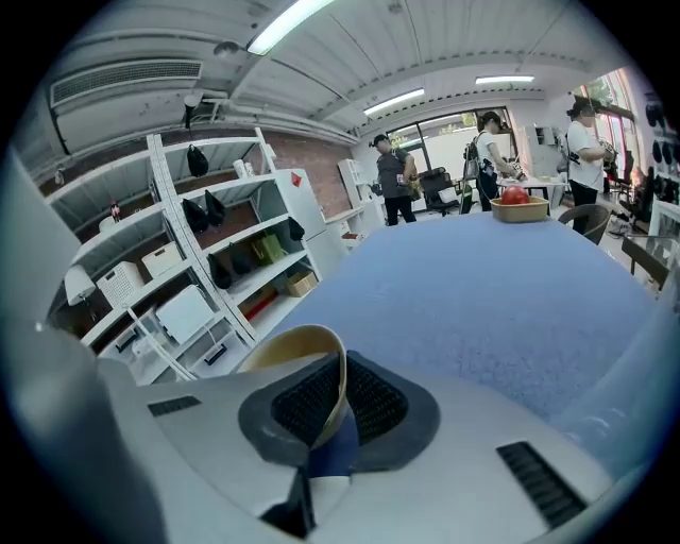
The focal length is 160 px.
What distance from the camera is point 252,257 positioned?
5.687 feet

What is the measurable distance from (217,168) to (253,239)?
0.924 m

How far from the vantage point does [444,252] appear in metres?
0.315

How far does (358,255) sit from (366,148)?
16.721 feet

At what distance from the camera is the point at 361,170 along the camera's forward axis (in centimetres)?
388.6

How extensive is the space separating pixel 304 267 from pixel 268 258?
436 mm

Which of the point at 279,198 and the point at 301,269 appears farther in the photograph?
the point at 301,269

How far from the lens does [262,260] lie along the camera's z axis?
5.552 feet

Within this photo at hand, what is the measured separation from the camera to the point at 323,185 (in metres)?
2.996

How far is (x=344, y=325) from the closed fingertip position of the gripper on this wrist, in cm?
12.4

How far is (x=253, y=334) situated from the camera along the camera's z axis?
45.88 inches

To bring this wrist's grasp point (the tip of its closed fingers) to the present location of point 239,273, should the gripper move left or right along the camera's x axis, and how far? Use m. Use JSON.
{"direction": "left", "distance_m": 0.782}

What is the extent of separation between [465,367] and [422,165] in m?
5.255

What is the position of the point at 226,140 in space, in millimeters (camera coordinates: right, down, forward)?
(-989, -1123, 958)

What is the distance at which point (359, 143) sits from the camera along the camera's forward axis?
13.154ft

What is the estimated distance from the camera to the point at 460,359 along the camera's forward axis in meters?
0.123

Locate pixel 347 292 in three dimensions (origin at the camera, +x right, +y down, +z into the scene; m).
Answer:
(0.010, 0.040, 0.305)

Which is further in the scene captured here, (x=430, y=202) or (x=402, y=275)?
(x=430, y=202)

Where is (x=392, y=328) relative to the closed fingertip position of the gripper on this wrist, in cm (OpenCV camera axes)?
(7.0, 1.9, 8.5)

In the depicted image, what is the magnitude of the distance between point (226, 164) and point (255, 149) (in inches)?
14.52

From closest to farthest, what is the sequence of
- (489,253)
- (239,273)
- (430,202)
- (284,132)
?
(489,253)
(239,273)
(284,132)
(430,202)

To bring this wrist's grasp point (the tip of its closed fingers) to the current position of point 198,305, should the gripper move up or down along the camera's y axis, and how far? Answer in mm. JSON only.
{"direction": "down", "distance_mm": 158}

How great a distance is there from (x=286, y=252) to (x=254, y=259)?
391 millimetres

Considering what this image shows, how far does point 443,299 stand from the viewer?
202 mm

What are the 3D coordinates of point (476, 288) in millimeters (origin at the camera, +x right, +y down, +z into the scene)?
(193, 24, 192)

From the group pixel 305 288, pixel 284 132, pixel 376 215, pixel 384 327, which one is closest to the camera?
pixel 384 327

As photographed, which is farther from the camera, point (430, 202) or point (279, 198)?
point (430, 202)
